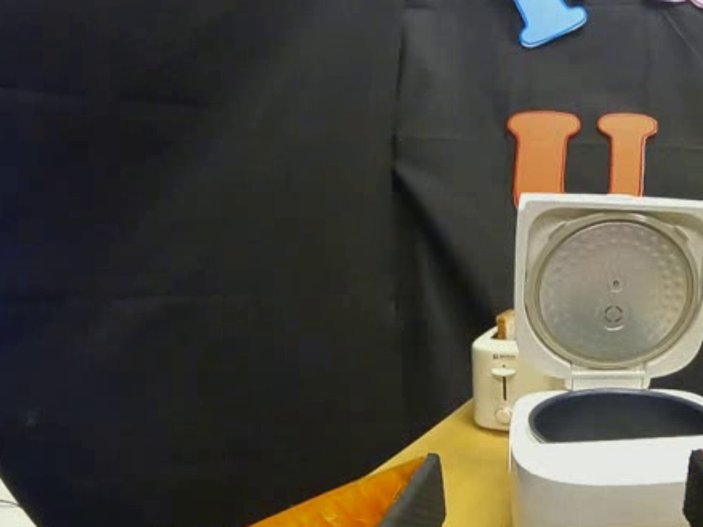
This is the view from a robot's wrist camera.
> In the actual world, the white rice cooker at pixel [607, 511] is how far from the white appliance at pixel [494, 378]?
45.3 centimetres
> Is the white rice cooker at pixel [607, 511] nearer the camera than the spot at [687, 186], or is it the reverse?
the white rice cooker at pixel [607, 511]
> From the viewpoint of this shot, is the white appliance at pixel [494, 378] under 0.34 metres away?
no
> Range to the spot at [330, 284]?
102.3 centimetres
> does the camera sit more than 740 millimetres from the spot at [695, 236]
no
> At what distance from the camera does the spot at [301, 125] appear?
95.9 centimetres
